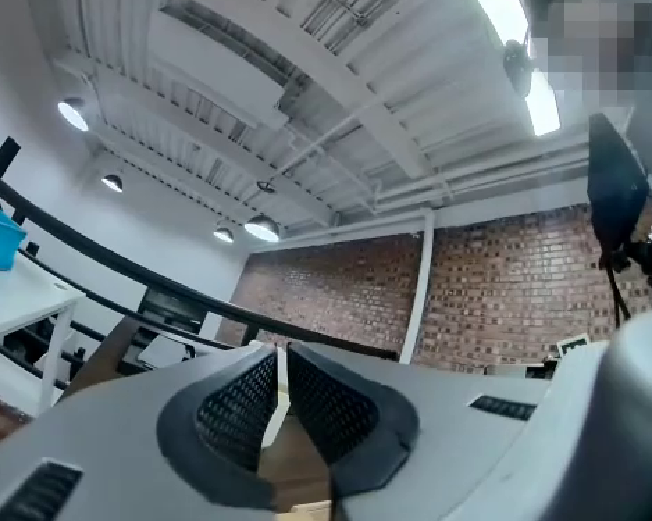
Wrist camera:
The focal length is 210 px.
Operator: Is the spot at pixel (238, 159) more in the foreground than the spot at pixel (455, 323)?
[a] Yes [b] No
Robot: [b] No
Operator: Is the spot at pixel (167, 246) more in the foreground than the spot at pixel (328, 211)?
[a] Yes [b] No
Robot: [b] No
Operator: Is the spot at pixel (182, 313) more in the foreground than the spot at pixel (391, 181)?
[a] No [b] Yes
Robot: [a] No
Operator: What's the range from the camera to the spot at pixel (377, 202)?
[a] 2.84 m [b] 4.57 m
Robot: [a] 2.84 m
